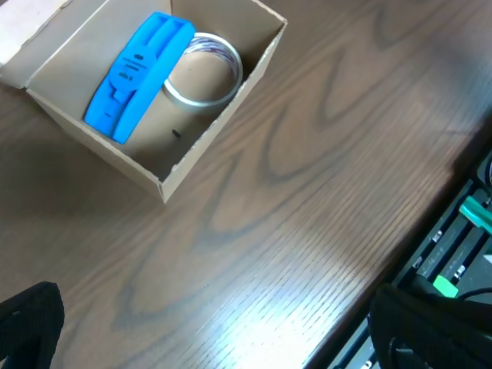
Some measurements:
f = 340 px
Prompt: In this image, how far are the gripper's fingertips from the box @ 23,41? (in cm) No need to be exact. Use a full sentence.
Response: From the fingertips, the distance to the box @ 23,41 comes to 39 cm.

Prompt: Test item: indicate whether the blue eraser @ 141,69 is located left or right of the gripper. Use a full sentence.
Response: To bring the tool in line with the blue eraser @ 141,69, nudge it left.

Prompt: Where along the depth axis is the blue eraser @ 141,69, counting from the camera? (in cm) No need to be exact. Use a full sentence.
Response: From the look of it, the blue eraser @ 141,69 is 33 cm from the camera.

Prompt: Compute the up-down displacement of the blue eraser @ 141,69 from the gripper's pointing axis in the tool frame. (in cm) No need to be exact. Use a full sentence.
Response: In the tool frame, the up-or-down offset from the tool line to the blue eraser @ 141,69 is 3 cm up.

